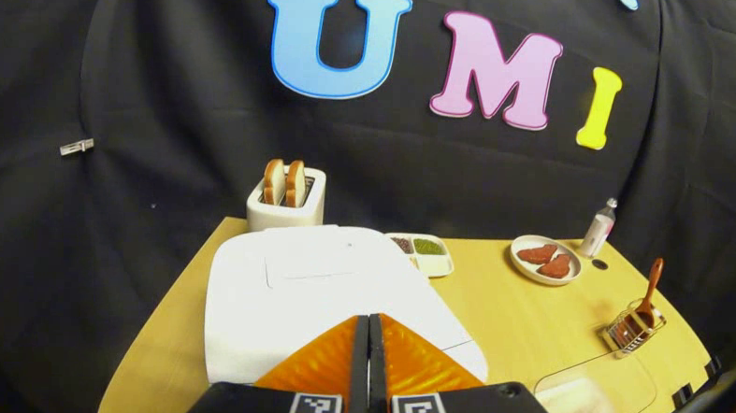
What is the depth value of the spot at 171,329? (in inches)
About 14.1 inches

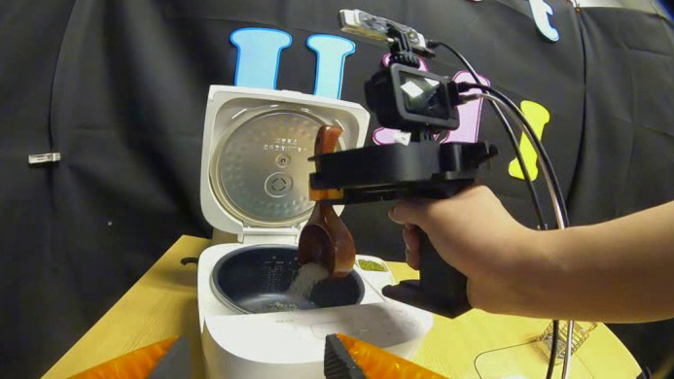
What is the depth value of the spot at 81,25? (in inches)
About 21.4 inches

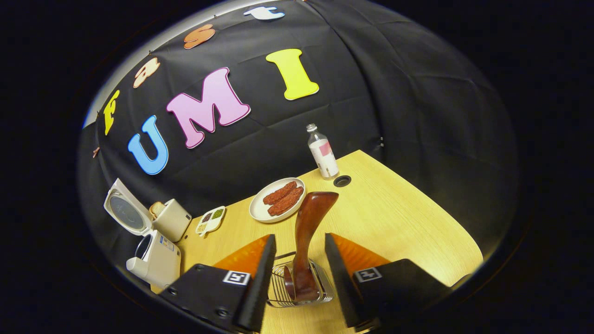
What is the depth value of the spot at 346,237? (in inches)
About 9.8 inches

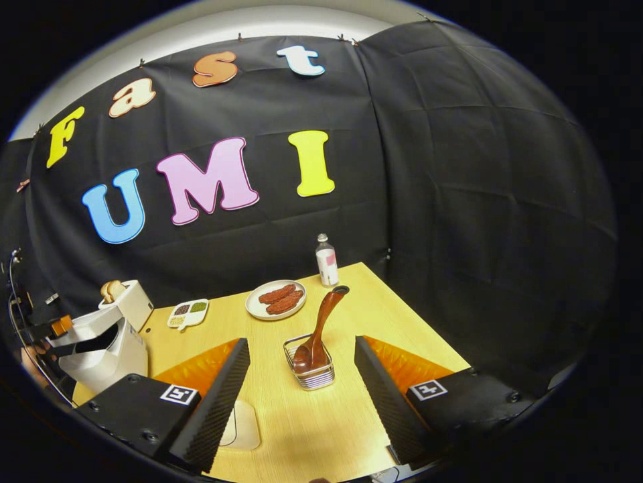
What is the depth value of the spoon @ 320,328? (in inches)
About 14.0 inches

